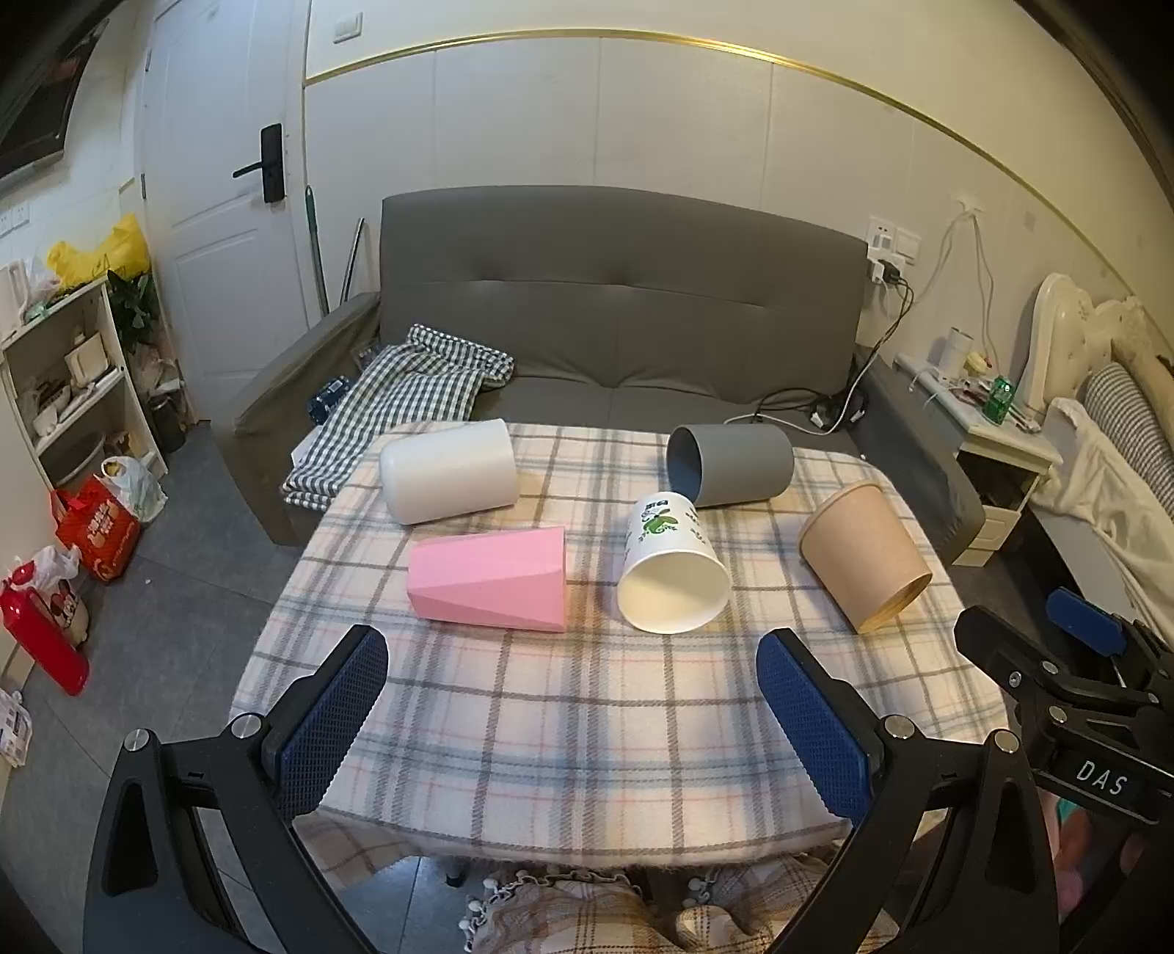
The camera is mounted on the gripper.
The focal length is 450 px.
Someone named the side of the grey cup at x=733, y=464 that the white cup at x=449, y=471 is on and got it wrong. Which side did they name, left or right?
right
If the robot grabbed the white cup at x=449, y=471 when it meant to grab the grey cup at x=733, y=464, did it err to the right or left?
left
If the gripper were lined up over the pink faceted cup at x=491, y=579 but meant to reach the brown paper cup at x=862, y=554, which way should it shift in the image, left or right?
right
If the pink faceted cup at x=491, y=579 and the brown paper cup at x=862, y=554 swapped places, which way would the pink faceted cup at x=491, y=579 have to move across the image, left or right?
right
